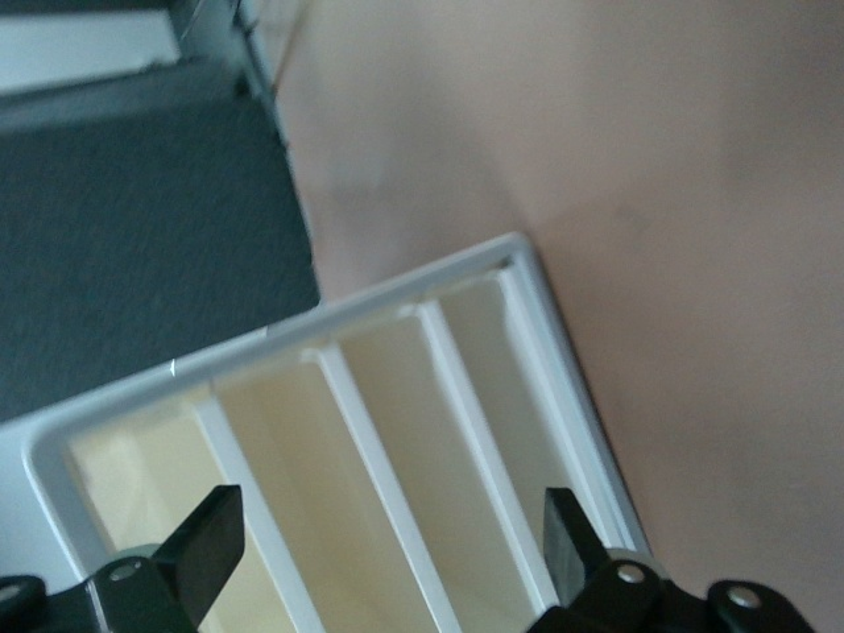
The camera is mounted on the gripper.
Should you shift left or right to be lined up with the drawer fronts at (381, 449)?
Left
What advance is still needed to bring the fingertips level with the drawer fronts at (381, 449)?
Around 11.4 centimetres
